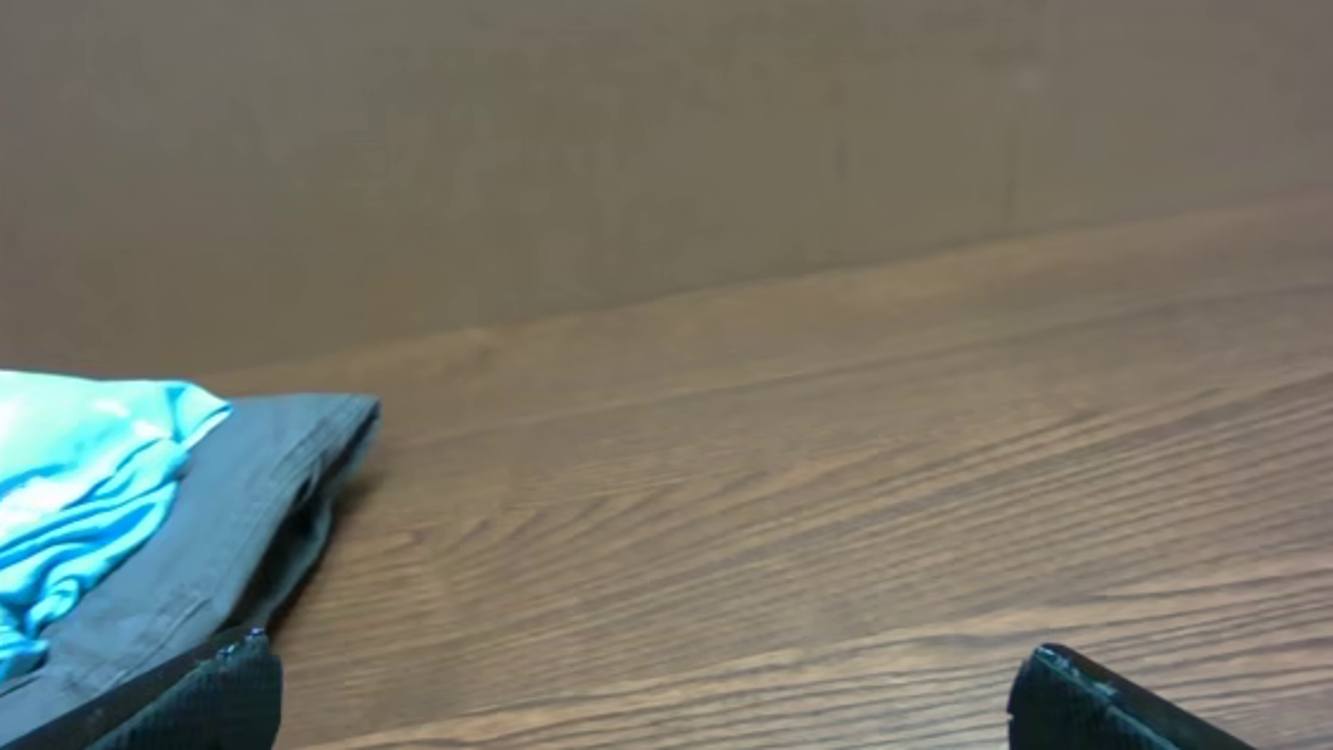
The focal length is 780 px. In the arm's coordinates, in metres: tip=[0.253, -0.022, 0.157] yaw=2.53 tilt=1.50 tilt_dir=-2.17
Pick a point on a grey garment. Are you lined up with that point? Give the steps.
Grey garment: pixel (217, 567)
Spot straight below the gripper: below the image
Error right in the image: about -0.182 m
Error up in the image: about 0.158 m
Image right, in the arm's axes = (cos(yaw), sin(yaw)) = (cos(2.53), sin(2.53)) = (-0.819, 0.574)
Image up, in the arm's axes = (-sin(yaw), cos(yaw)) = (-0.574, -0.819)
Move = error right * image right + error up * image up = -0.182 * (-0.819, 0.574) + 0.158 * (-0.574, -0.819) = (0.058, -0.234) m
Goal = tip + move = (0.253, -0.022) + (0.058, -0.234) = (0.311, -0.256) m
Distance to move = sqrt(0.058^2 + (-0.234)^2) = 0.241 m
Lined up (within 0.02 m)? 0.241 >= 0.02, so no
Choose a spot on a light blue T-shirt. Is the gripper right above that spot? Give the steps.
Light blue T-shirt: pixel (34, 455)
Spot straight below the gripper: below the image
Error right in the image: about -0.268 m
Error up in the image: about 0.197 m
Image right, in the arm's axes = (cos(yaw), sin(yaw)) = (cos(2.53), sin(2.53)) = (-0.819, 0.574)
Image up, in the arm's axes = (-sin(yaw), cos(yaw)) = (-0.574, -0.819)
Move = error right * image right + error up * image up = -0.268 * (-0.819, 0.574) + 0.197 * (-0.574, -0.819) = (0.106, -0.315) m
Goal = tip + move = (0.253, -0.022) + (0.106, -0.315) = (0.359, -0.337) m
Distance to move = sqrt(0.106^2 + (-0.315)^2) = 0.332 m
Lined up (within 0.02 m)? 0.332 >= 0.02, so no
